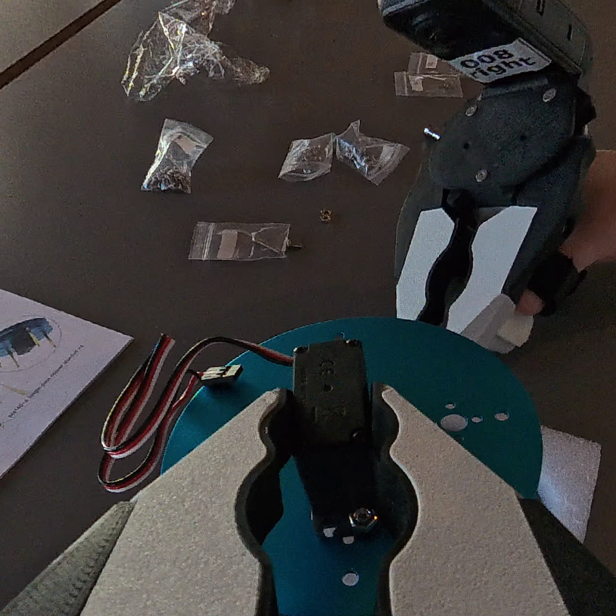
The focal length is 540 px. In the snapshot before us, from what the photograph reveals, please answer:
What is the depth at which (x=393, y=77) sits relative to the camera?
58.4 cm

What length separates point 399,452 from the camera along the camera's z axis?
101mm

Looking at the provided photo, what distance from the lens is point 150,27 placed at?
2.270 feet

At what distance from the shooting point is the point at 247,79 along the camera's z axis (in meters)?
0.563

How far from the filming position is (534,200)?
0.256 metres
